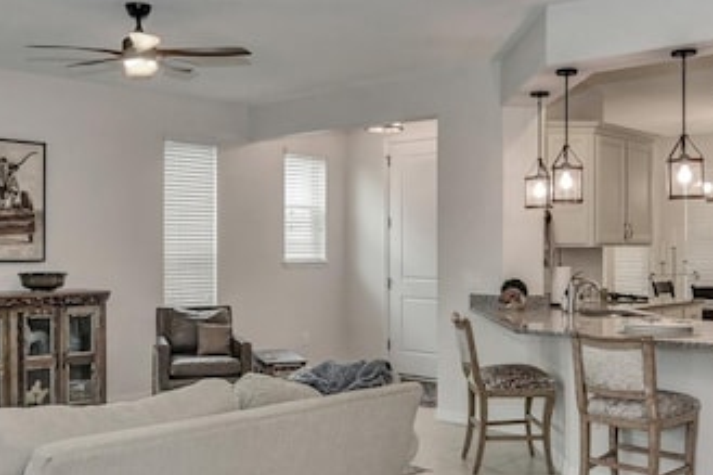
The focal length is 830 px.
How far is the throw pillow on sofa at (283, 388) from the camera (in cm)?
325.3
